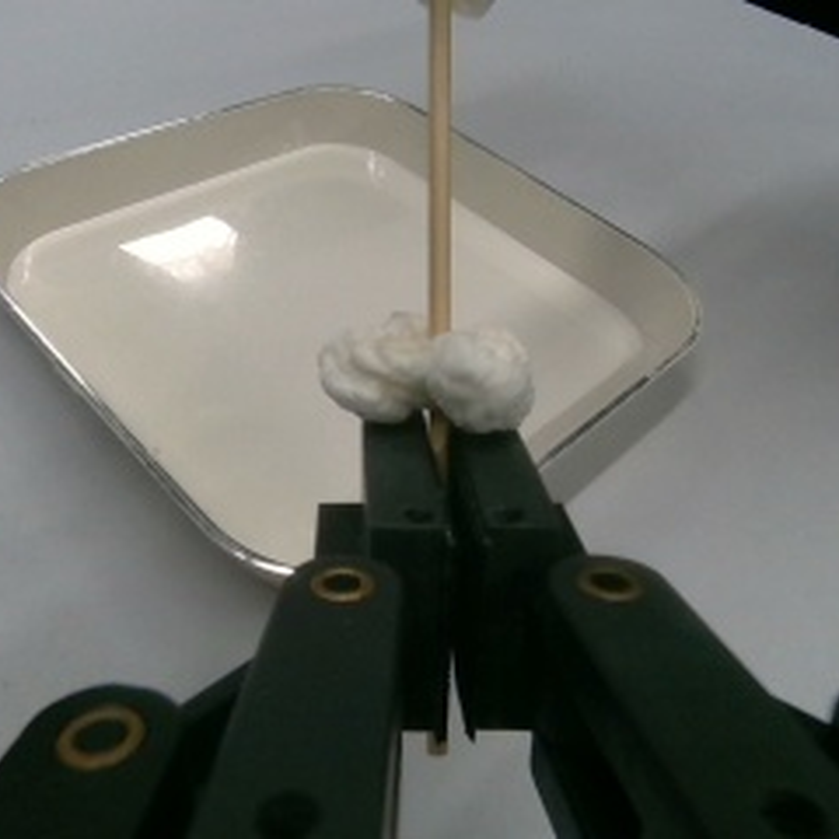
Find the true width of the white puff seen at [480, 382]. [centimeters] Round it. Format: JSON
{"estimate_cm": 1}

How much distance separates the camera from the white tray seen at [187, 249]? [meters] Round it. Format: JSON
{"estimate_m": 0.21}

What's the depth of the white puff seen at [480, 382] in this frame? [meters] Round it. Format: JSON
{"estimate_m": 0.08}

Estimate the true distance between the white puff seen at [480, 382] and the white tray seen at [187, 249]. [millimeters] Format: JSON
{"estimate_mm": 154}

